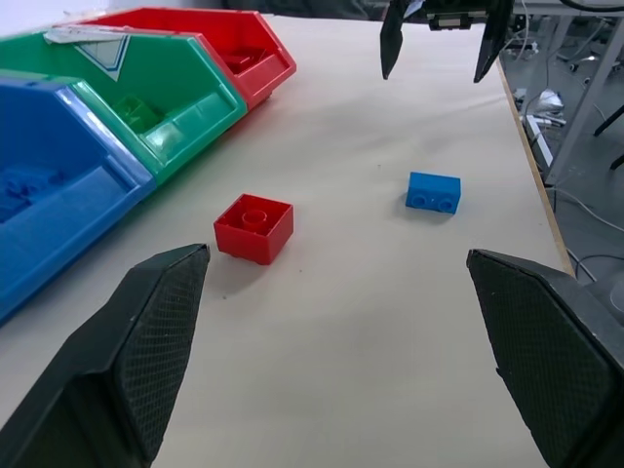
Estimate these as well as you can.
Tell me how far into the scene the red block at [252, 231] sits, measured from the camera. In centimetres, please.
Roughly 19.6 centimetres from the viewpoint.
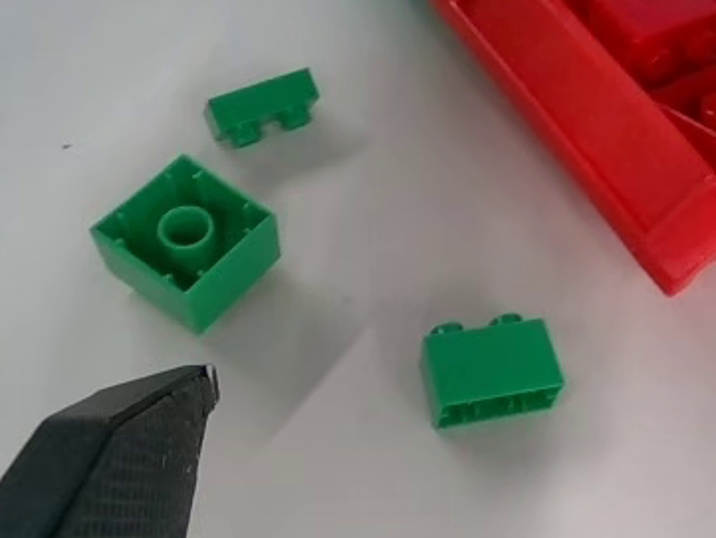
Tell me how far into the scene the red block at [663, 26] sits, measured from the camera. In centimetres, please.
Roughly 21.1 centimetres from the viewpoint.
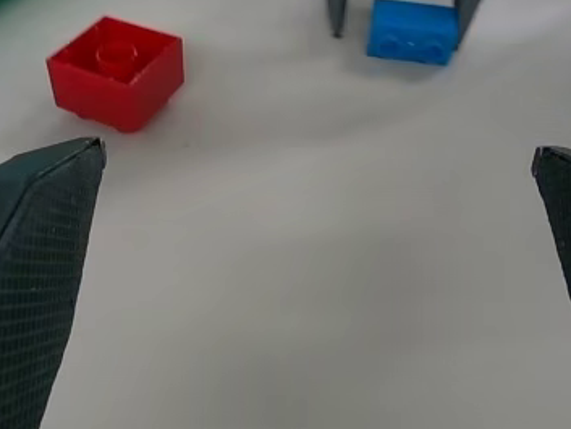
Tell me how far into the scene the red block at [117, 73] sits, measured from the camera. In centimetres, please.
Roughly 19.7 centimetres from the viewpoint.
